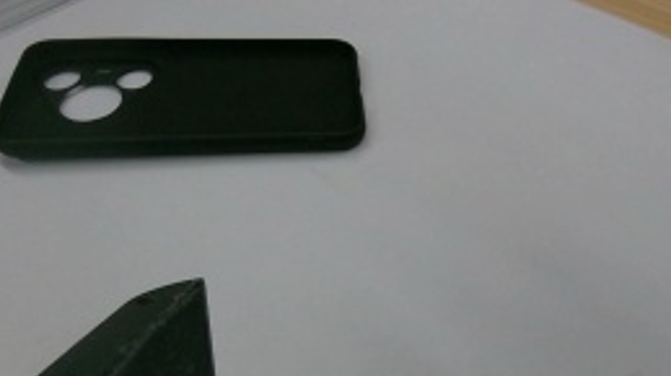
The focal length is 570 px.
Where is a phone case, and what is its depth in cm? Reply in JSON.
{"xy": [198, 97], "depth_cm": 27.8}
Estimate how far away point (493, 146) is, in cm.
27.0
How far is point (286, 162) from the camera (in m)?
0.26
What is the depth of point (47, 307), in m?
0.21
